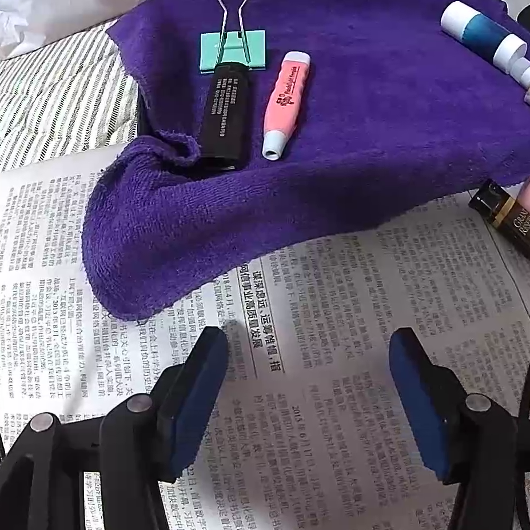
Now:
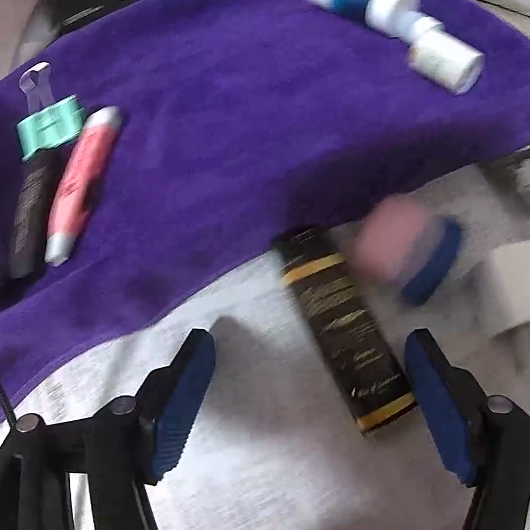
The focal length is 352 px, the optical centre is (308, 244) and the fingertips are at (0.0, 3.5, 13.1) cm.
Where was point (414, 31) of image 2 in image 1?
[527, 73]
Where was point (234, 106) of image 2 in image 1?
[413, 87]
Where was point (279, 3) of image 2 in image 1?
[419, 21]
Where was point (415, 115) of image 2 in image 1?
out of view
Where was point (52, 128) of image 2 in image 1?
[241, 50]
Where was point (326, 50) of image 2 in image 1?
[464, 68]
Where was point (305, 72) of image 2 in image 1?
[456, 79]
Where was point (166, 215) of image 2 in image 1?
[381, 148]
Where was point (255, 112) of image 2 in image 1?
[429, 96]
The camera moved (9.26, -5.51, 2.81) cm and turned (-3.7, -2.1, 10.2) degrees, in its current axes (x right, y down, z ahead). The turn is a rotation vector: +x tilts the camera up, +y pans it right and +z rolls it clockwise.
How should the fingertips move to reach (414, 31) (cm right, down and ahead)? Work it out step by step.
Same point in image 1: (527, 73)
Lens distortion: too large to triangulate
Depth by eye ≈ 17.3 cm
Right of the camera ≈ 6.2 cm
Down from the camera ≈ -12.6 cm
From the fingertips = (right, down, depth) - fingertips = (6.2, -12.6, 17.3) - (0.0, 3.5, 13.1) = (6.2, -16.1, 4.2) cm
Would closing now pinch that exact spot? no
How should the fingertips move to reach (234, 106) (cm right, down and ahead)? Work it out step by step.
Same point in image 1: (413, 87)
Lens distortion: too large to triangulate
Depth by eye ≈ 16.7 cm
Right of the camera ≈ -3.8 cm
Down from the camera ≈ -7.1 cm
From the fingertips = (right, down, depth) - fingertips = (-3.8, -7.1, 16.7) - (0.0, 3.5, 13.1) = (-3.8, -10.6, 3.6) cm
Would closing now pinch that exact spot? no
